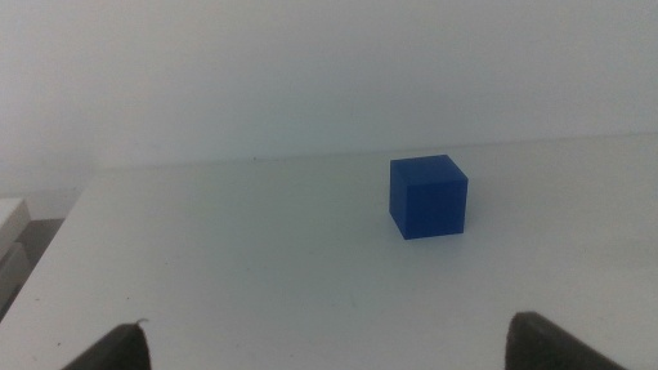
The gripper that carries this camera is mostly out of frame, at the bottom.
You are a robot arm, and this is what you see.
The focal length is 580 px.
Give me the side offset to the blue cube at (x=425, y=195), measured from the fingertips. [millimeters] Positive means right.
88

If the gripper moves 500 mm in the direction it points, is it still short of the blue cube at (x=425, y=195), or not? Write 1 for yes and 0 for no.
0

